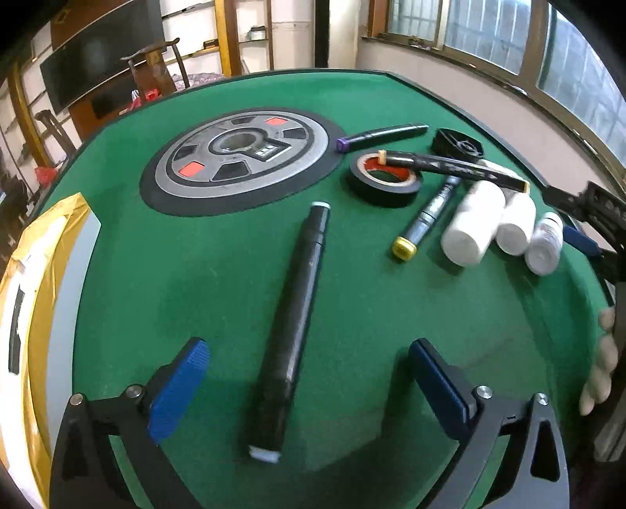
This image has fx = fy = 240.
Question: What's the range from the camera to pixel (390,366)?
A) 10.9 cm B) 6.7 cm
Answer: A

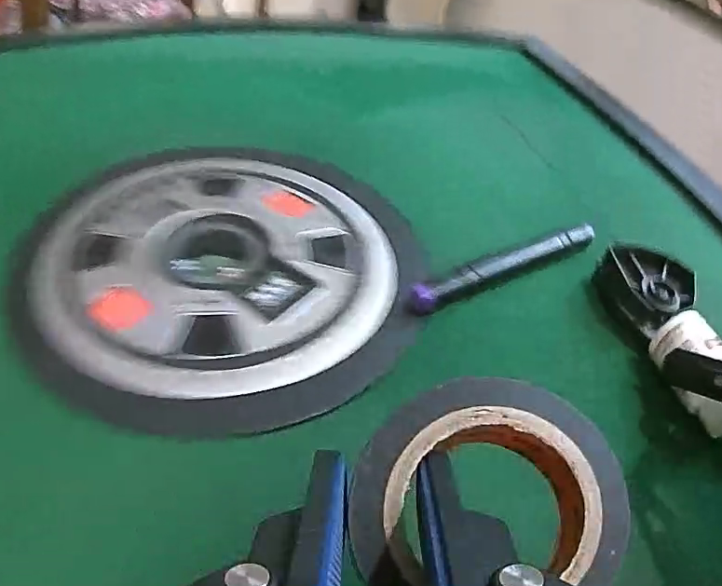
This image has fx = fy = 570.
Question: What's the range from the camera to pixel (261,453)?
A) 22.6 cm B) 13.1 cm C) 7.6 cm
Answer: A

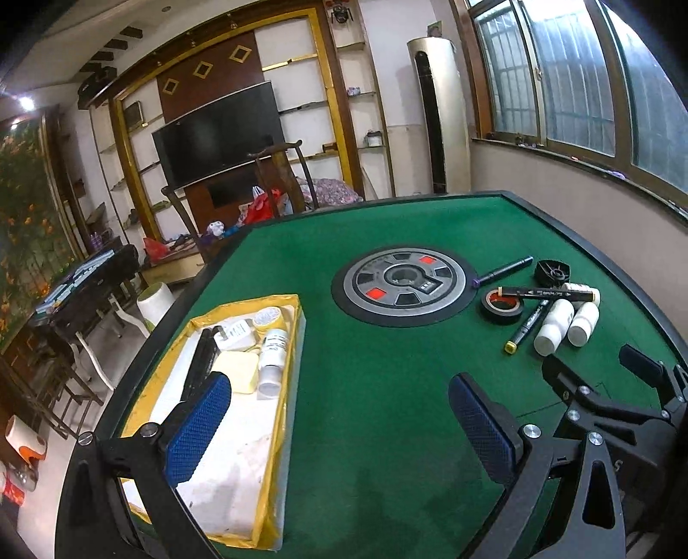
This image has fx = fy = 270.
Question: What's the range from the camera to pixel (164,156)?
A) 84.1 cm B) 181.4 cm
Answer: B

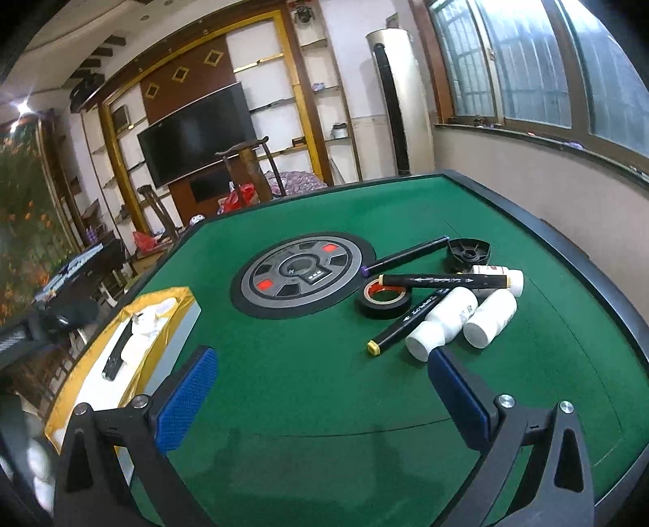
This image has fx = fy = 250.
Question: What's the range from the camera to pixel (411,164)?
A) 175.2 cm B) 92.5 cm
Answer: A

